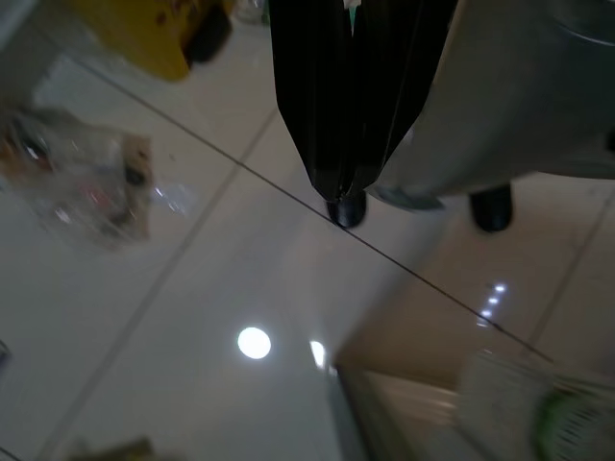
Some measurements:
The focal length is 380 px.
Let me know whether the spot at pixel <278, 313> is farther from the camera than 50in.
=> nope
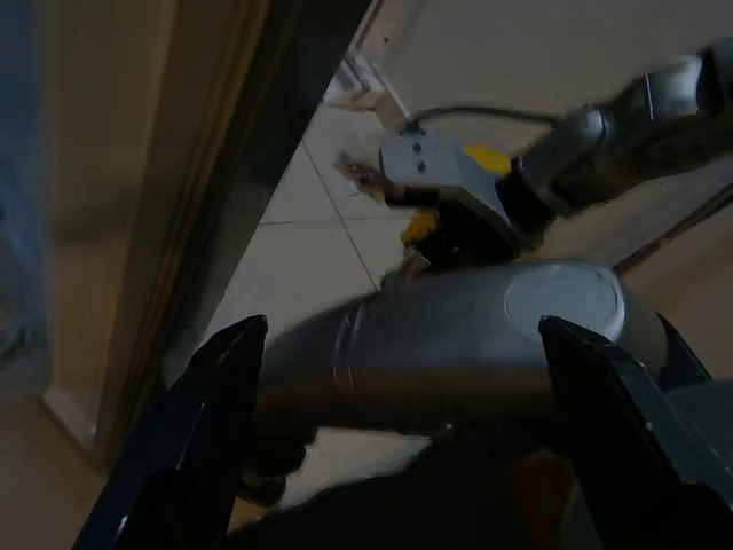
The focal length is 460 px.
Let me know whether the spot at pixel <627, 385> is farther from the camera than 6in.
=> nope
